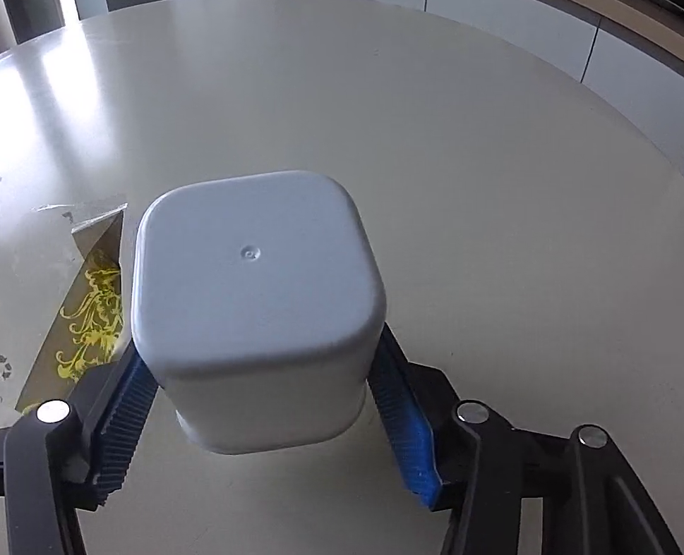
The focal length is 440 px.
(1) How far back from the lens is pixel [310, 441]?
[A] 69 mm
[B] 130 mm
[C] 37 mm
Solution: B
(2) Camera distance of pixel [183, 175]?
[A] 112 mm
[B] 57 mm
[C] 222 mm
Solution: C
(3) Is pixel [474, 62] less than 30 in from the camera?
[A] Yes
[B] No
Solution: A
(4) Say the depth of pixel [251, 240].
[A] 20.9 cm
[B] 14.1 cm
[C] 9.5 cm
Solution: C
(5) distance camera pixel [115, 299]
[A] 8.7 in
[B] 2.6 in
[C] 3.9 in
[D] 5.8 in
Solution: D
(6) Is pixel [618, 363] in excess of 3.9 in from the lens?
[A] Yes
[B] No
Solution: A
